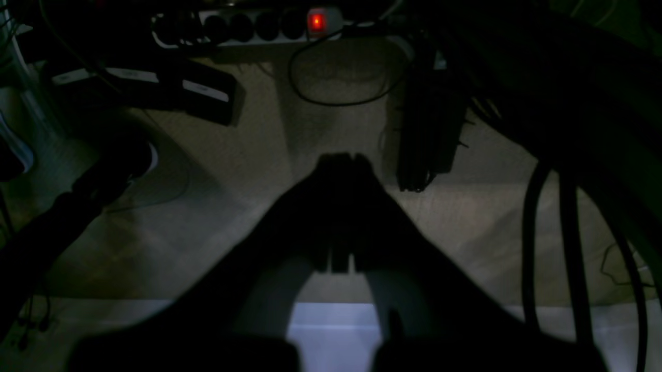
**Question:** Q: distance between pixel (52, 280) and the red light at (315, 21)?
1. 62.4in 2. 36.1in
**Answer:** 1.

**Question:** Between pixel (129, 244) and the red light at (315, 21), which is at greater depth?
1. the red light at (315, 21) 2. pixel (129, 244)
**Answer:** 2.

**Question:** depth from camera for pixel (103, 280)
1. 17.6in 2. 28.5in 3. 46.1in 4. 74.6in
**Answer:** 3.

**Question:** Of pixel (482, 193) and pixel (305, 111), which one is farther from the camera?
1. pixel (305, 111) 2. pixel (482, 193)
**Answer:** 2.

